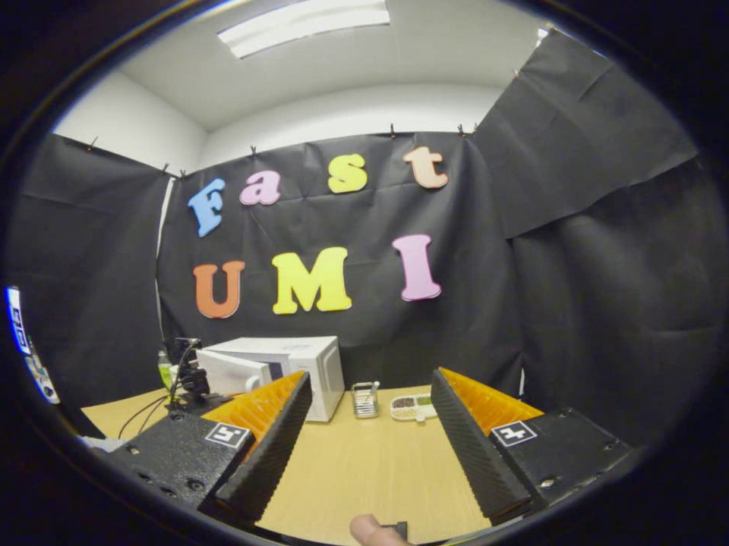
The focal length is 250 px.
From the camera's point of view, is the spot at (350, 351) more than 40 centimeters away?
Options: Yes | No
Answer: Yes
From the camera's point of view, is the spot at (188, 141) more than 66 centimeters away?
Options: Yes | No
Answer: Yes
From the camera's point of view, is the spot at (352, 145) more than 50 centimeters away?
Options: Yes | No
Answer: Yes
